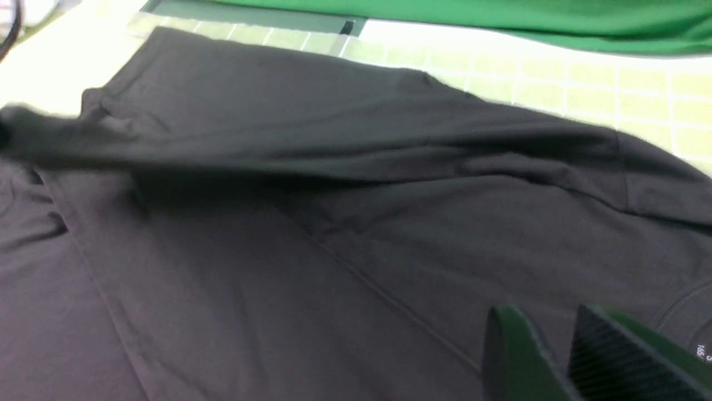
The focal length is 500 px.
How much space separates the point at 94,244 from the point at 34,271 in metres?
0.052

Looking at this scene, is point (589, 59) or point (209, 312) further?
point (589, 59)

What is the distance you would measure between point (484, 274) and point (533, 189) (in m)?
0.097

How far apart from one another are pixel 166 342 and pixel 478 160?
11.84 inches

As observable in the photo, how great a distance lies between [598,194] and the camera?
428 mm

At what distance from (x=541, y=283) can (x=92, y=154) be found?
401 millimetres

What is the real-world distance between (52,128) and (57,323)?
0.163 meters

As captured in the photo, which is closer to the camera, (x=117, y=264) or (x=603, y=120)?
(x=117, y=264)

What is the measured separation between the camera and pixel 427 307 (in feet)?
1.256

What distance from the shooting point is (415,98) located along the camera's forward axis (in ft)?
1.666

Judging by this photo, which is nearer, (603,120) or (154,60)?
(603,120)

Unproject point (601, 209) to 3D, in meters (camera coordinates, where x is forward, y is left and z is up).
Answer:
(0.422, -0.196, 0.000)

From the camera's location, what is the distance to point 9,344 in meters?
0.387

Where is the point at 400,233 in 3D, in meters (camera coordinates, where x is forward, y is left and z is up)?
(0.423, -0.029, -0.020)

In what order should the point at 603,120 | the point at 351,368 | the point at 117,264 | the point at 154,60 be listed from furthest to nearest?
1. the point at 154,60
2. the point at 603,120
3. the point at 117,264
4. the point at 351,368

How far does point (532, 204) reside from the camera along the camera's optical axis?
16.93 inches

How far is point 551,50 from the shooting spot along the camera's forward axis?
0.556 m

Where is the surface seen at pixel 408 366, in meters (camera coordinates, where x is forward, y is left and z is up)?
(0.358, -0.030, -0.111)

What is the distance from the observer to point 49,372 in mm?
371

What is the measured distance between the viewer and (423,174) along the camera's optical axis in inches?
17.93

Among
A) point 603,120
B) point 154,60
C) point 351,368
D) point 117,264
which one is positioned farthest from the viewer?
point 154,60

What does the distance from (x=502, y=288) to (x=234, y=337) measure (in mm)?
206

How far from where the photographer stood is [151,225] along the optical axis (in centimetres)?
44.4
